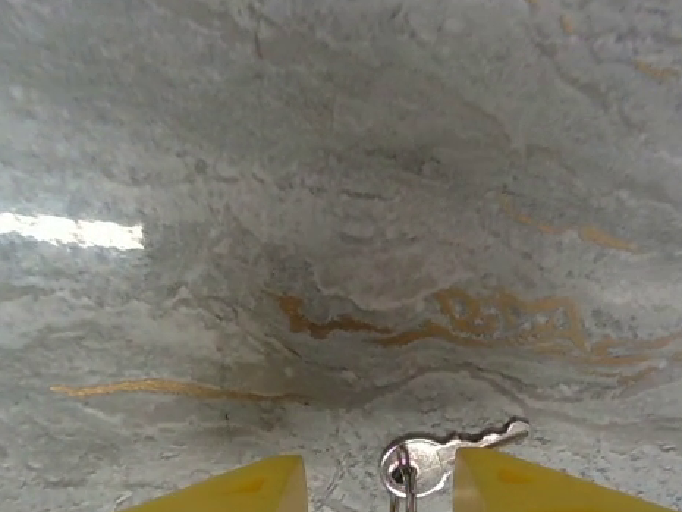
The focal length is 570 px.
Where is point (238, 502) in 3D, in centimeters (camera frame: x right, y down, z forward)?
(-1.3, 3.2, 7.5)

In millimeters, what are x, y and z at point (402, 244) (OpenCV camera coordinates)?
(10, -2, 93)

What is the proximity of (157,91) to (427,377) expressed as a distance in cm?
6.5

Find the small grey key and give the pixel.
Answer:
(448, 454)

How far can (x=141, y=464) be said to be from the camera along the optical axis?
10.6cm

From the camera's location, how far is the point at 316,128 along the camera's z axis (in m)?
0.085

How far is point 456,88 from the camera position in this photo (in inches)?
3.30

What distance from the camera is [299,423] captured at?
10.6 cm

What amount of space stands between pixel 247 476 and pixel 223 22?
0.063 m

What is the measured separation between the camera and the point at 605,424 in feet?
0.366

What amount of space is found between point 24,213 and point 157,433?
44 millimetres

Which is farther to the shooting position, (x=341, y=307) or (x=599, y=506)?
(x=341, y=307)

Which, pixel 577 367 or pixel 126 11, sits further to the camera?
pixel 577 367

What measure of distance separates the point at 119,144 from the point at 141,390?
1.68 inches

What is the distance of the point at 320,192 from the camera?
89 mm

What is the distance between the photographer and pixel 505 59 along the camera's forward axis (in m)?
0.083

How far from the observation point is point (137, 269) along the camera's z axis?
9.1 centimetres

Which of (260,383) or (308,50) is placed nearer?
(308,50)
